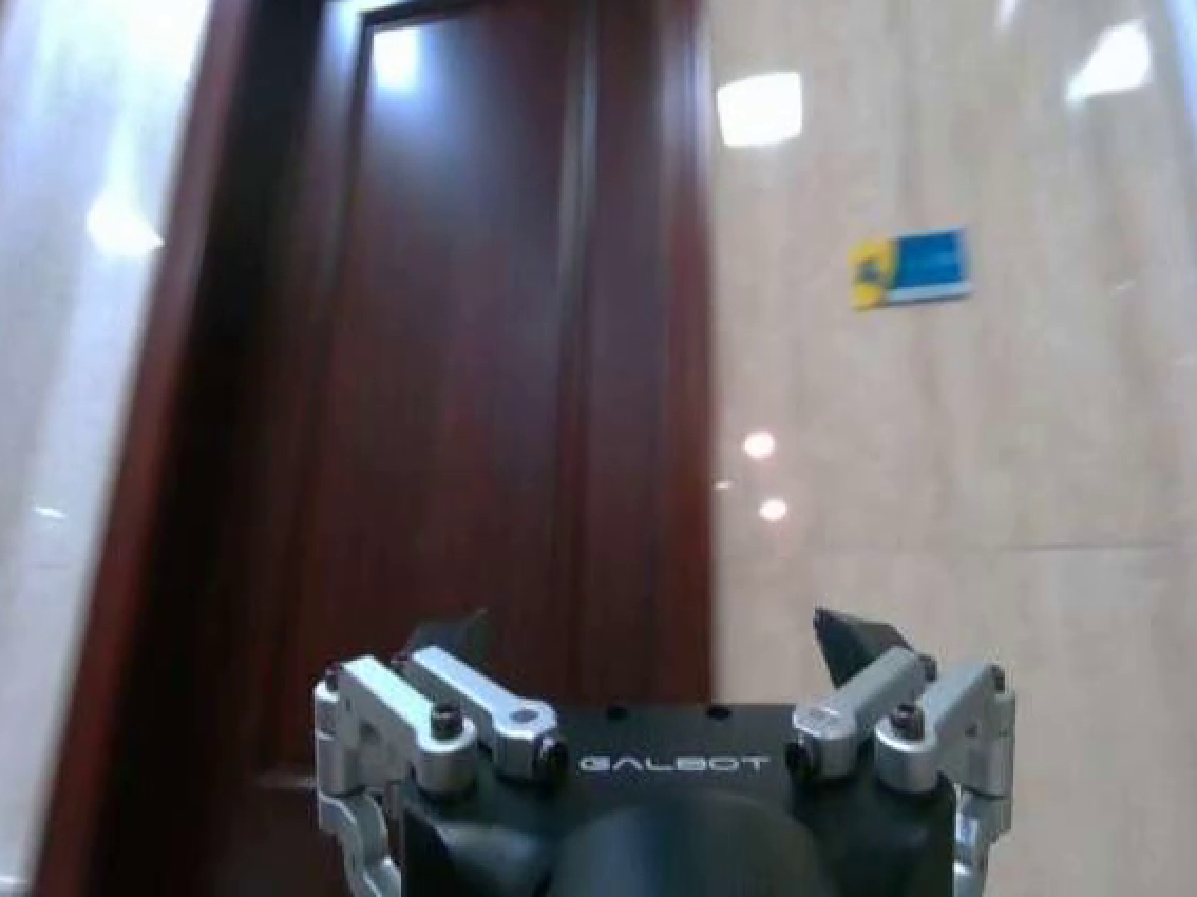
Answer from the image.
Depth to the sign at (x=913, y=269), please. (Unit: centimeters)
About 77.6cm from the camera.

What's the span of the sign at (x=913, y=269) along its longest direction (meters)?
0.124m, roughly.

